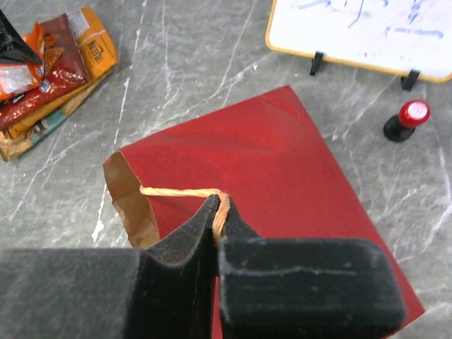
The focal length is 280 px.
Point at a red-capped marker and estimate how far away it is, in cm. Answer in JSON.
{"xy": [414, 113], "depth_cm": 36.7}
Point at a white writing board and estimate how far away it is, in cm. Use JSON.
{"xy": [396, 37], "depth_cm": 42.0}
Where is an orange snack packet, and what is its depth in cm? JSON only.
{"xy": [19, 79], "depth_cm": 49.4}
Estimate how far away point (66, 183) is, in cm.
53.4
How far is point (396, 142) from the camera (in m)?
0.434
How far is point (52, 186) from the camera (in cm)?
53.9
